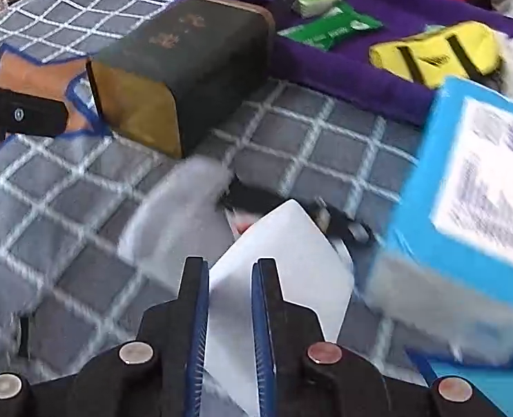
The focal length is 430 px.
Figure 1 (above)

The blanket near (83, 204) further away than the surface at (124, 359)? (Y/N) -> Y
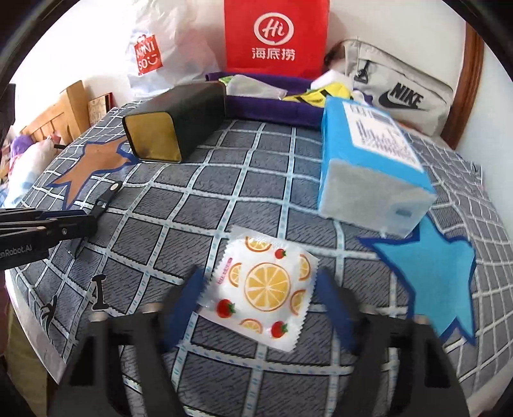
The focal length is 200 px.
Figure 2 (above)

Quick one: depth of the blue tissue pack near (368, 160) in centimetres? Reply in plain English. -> 11.0cm from the camera.
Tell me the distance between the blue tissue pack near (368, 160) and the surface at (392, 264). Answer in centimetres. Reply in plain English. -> roughly 7.8cm
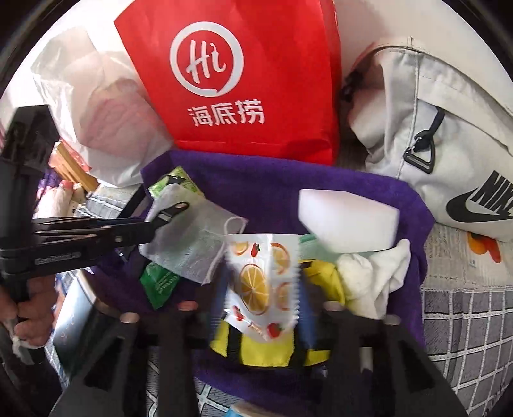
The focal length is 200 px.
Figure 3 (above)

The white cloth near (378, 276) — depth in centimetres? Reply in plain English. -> Somewhere near 10.7cm.
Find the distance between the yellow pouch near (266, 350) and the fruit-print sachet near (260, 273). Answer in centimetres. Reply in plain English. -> Around 5.8cm, point to point.
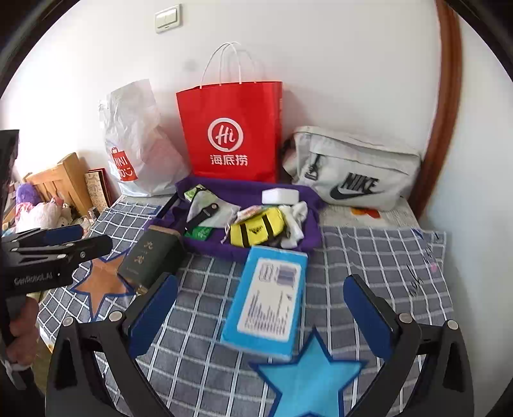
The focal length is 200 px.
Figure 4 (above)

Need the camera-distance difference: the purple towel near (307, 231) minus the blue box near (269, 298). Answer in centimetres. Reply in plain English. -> The purple towel near (307, 231) is farther by 12.3cm.
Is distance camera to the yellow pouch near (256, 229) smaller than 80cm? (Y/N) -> Y
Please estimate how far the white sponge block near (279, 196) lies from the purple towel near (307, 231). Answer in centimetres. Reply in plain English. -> That's roughly 8.8cm.
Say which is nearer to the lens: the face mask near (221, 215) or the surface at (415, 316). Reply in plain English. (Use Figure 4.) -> Looks like the surface at (415, 316).
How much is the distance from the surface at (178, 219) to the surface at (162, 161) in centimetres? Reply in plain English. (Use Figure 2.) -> Best guess: 9.5cm.
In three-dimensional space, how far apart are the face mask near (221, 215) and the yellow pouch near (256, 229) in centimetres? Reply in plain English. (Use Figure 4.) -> I get 9.5cm.
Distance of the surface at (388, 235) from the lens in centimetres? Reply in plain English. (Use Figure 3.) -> It's 11.1cm away.
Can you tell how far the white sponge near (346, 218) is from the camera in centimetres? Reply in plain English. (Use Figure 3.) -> About 11.0cm from the camera.
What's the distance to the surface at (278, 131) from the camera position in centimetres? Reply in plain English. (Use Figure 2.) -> About 23.7cm from the camera.
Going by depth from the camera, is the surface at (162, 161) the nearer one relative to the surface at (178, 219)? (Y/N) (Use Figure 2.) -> N
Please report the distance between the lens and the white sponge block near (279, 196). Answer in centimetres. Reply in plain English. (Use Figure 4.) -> Close to 38.7cm.
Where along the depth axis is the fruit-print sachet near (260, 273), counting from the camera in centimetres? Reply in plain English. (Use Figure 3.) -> Roughly 10.6cm from the viewpoint.
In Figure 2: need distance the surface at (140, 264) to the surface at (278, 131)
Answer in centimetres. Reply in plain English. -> 21.5cm
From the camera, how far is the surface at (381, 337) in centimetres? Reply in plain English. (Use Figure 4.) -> The depth is 6.2cm.
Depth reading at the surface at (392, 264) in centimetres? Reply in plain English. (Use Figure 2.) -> About 12.0cm from the camera.
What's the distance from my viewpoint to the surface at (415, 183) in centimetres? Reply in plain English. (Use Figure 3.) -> The camera is 14.5cm from the surface at (415, 183).
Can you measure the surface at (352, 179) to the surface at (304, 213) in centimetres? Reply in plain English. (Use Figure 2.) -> Just about 4.8cm.
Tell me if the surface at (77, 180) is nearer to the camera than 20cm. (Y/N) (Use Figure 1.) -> N
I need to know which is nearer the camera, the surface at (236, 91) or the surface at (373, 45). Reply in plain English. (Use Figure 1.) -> Going with the surface at (236, 91).
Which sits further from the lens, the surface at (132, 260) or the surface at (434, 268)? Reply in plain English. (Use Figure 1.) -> My answer is the surface at (132, 260).
